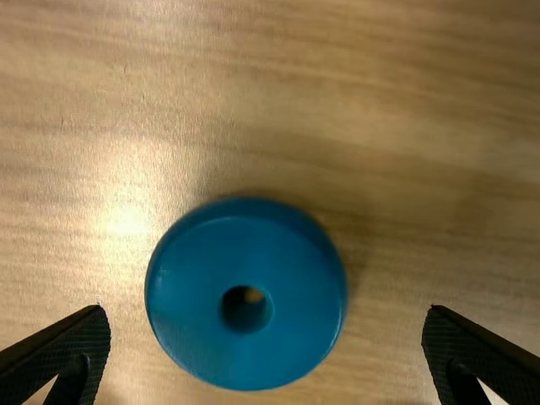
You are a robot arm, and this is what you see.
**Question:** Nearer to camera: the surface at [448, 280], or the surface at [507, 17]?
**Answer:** the surface at [507, 17]

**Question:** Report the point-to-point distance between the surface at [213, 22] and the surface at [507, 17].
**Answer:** about 88 mm

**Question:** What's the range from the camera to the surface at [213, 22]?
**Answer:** about 100 mm

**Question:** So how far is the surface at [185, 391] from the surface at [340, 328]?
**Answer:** about 75 mm

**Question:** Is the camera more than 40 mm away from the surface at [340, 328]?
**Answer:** yes

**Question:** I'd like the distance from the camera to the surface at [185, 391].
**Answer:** about 135 mm

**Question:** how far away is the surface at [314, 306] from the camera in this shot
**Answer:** about 101 mm

